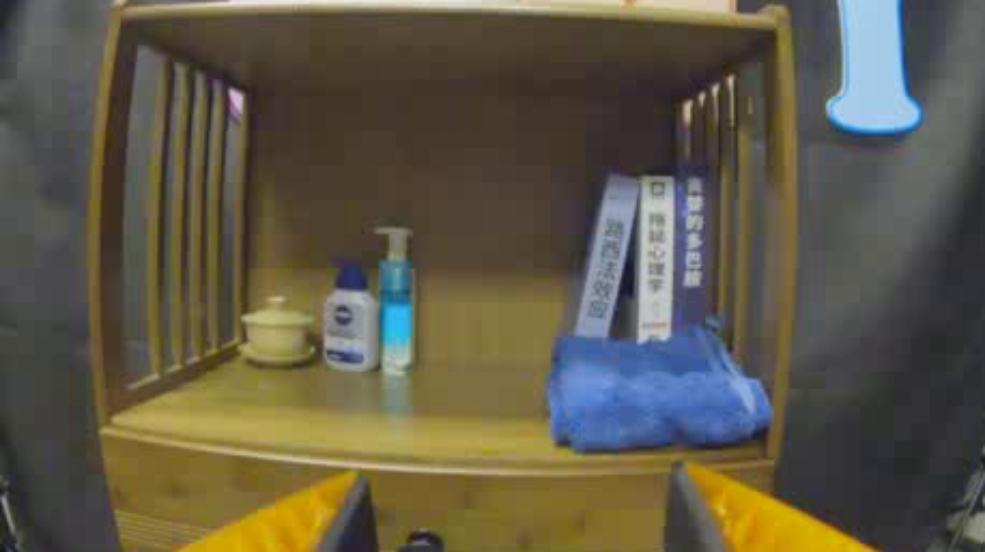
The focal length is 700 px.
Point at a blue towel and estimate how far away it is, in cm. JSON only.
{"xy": [635, 394], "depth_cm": 51.7}
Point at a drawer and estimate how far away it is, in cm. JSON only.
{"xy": [549, 533], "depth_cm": 48.4}
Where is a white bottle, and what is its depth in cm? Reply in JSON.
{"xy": [349, 308], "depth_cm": 76.1}
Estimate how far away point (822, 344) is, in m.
0.928
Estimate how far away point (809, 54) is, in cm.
93.5
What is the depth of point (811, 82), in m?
0.935
